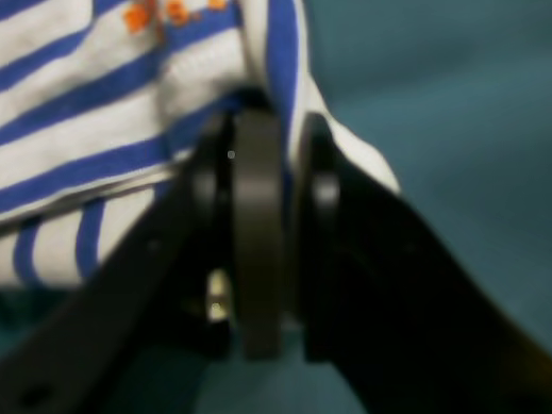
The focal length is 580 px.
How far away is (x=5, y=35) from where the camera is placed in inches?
5.81

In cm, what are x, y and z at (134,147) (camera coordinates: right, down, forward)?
(-3.4, -1.4, 14.0)

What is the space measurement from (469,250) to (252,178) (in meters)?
0.085

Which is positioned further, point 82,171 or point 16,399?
point 82,171

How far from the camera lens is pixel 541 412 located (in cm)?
5.5

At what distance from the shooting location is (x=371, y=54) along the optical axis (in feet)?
0.502

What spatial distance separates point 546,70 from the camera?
0.480 ft

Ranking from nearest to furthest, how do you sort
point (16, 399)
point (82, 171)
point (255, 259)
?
1. point (16, 399)
2. point (255, 259)
3. point (82, 171)

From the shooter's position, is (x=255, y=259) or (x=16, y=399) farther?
(x=255, y=259)

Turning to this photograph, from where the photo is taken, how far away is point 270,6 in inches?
4.63

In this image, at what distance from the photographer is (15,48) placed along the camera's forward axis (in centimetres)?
14.7

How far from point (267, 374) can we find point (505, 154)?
0.090 m

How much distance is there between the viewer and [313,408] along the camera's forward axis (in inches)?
6.74

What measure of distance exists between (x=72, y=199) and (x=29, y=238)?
1.6cm

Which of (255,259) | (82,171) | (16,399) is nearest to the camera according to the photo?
(16,399)

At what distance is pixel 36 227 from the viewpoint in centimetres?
14.8

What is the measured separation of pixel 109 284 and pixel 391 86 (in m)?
0.103

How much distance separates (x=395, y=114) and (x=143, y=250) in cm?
9.4

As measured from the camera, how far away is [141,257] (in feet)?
0.261

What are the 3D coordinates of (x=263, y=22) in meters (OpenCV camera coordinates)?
(-0.003, -0.037, 0.117)

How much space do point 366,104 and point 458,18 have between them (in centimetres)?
3.2

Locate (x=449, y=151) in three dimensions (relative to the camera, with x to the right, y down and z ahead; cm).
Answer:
(4.6, -1.5, 15.3)
